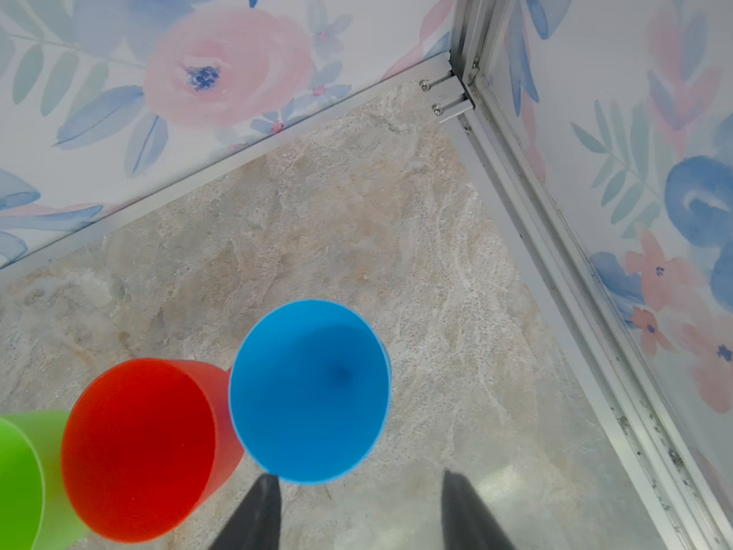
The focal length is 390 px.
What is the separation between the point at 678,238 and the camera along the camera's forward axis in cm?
28.7

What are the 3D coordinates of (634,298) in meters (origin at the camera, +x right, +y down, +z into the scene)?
(0.244, 0.020, 0.363)

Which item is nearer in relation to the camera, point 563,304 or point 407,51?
point 563,304

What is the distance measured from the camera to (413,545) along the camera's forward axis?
13.03 inches

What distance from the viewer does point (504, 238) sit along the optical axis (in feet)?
1.222

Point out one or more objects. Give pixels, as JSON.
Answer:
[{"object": "standing blue glass", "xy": [309, 389]}]

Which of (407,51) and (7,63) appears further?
(407,51)

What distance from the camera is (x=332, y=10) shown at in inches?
12.79

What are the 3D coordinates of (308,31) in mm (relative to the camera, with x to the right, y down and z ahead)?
(-50, -194, 334)

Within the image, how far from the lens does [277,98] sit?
1.265 feet

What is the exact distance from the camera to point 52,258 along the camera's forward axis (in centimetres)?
41.1

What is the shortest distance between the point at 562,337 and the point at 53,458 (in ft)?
1.227

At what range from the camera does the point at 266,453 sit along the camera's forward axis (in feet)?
0.657

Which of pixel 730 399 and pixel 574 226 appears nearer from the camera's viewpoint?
pixel 730 399

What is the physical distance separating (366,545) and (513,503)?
12.7cm

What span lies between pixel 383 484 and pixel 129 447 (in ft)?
0.667

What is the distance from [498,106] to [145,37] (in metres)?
0.340

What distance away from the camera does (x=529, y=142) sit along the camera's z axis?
42.0 cm
